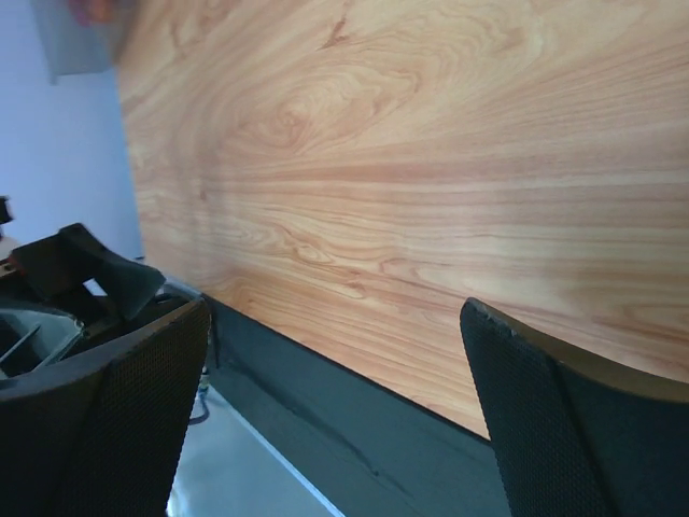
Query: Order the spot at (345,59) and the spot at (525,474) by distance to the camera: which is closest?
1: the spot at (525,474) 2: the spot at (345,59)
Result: 1
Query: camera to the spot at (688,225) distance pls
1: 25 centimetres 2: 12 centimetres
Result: 2
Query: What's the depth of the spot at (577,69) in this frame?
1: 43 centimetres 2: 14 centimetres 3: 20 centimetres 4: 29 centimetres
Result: 2
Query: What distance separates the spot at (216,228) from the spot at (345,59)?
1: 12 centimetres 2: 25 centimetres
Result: 2
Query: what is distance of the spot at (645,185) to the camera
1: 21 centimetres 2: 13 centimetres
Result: 2
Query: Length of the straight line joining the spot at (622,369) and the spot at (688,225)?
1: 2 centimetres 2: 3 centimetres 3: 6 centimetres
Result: 3
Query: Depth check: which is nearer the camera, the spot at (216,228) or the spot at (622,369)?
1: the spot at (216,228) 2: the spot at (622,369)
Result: 2
